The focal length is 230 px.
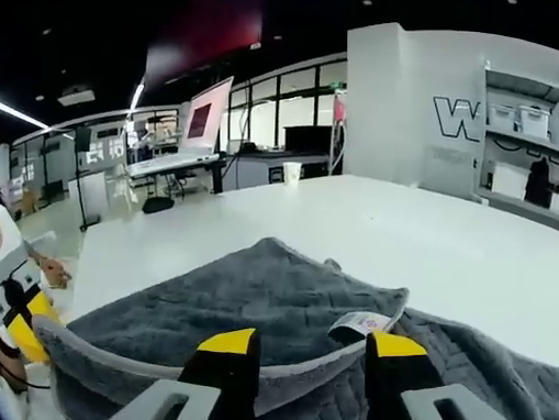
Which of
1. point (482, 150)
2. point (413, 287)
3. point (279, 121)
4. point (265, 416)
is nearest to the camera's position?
point (265, 416)

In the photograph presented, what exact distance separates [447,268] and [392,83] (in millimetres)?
2512

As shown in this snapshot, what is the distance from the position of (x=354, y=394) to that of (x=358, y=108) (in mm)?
2761

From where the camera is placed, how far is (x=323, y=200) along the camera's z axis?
2.129 ft

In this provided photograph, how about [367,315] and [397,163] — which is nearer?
[367,315]

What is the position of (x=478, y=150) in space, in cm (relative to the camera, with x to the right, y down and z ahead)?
(207.8, -70.0, 173.9)

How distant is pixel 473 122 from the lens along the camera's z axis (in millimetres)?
1706

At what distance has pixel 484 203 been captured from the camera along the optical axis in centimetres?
109.1

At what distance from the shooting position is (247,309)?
21.6cm

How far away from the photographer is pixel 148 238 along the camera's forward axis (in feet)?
1.316

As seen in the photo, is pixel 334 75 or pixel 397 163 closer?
pixel 397 163

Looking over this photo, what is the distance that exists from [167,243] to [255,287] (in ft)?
0.710

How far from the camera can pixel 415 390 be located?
0.051m

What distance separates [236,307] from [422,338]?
0.609 ft

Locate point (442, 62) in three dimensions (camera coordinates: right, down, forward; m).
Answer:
(1.753, -1.749, 1.745)

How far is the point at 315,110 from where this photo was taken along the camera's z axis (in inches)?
143.79

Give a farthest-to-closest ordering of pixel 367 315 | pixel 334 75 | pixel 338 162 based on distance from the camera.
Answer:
pixel 334 75
pixel 338 162
pixel 367 315

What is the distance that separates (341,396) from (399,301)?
12.3 centimetres

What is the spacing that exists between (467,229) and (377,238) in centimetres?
27.9

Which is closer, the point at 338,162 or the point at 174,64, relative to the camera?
the point at 174,64

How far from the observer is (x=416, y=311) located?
19.1cm

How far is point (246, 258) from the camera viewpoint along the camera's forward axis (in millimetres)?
315

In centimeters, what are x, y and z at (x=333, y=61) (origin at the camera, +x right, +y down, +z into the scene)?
(80.3, -248.3, 319.0)
